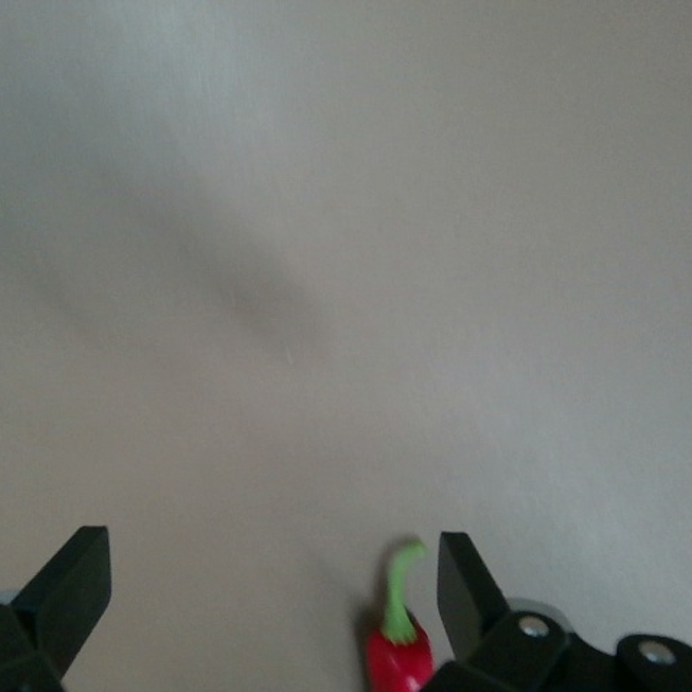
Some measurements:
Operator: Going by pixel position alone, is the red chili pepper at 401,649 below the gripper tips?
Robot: Yes
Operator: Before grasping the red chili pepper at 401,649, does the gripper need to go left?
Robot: No
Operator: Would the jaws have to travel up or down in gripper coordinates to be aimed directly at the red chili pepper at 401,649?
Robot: down
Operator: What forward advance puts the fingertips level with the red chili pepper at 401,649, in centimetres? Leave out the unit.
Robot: 11.7
